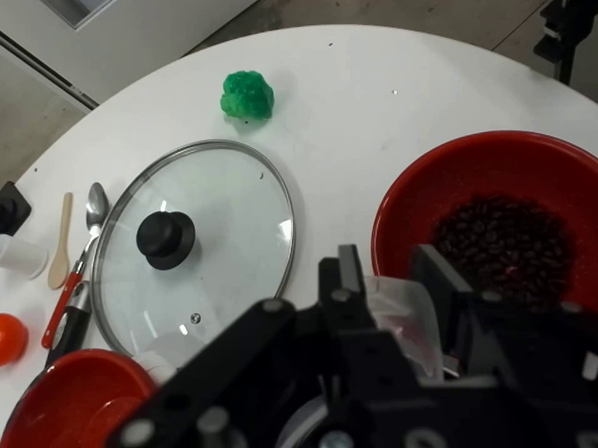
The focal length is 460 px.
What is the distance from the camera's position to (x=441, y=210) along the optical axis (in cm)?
38.6

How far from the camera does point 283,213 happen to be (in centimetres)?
44.8

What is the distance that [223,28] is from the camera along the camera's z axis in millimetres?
1765

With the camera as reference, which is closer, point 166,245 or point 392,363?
point 392,363

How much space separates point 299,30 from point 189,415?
53.0 cm

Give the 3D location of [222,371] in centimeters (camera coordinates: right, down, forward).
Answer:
(-1.6, 3.1, 9.7)

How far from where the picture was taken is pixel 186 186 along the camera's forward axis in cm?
51.9

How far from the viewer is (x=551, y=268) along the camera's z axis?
34.3cm

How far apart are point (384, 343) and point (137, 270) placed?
1.463 ft

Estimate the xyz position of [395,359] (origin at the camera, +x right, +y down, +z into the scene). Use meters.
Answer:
(0.020, 0.028, 0.095)

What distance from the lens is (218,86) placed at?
22.27 inches

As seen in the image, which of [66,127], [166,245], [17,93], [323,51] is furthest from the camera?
[17,93]

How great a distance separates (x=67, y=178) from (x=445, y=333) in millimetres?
611

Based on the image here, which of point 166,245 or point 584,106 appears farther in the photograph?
point 166,245

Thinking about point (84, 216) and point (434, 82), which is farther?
point (84, 216)

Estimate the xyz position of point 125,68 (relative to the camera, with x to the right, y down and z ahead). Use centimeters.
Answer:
(-68.1, -61.4, 180.1)

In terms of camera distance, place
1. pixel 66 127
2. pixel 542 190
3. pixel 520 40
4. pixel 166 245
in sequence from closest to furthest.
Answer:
pixel 542 190 < pixel 166 245 < pixel 520 40 < pixel 66 127

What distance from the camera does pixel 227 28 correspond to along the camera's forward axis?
1739 millimetres

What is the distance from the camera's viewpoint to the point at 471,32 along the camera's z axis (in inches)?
48.22

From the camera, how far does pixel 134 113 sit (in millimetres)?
616

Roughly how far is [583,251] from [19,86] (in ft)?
8.52

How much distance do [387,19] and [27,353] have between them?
128.2 centimetres

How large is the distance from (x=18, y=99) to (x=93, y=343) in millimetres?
2199
